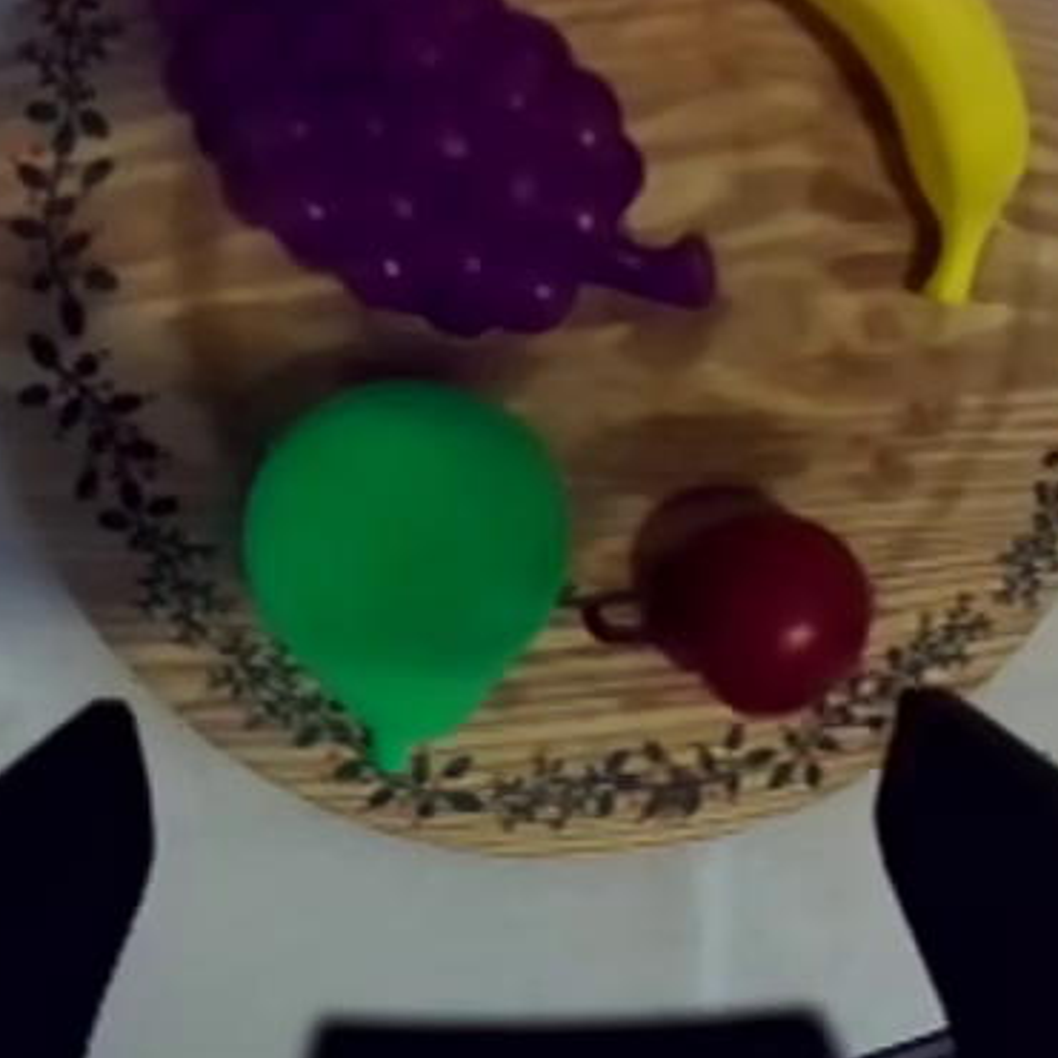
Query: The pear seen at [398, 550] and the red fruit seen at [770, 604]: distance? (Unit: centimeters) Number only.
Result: 9.3
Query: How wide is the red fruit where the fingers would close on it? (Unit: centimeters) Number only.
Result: 5.3
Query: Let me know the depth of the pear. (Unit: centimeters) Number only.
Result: 22.8
